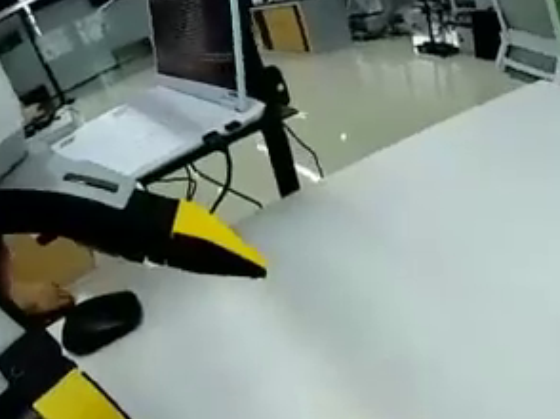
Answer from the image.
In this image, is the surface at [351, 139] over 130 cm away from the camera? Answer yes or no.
yes

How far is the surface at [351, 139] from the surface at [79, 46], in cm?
459.2 cm

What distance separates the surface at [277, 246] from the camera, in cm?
46.1 cm

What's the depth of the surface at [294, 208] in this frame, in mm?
523 mm

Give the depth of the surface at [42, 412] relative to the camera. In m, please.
0.098 m

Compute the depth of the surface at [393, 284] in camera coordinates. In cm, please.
37.6 cm

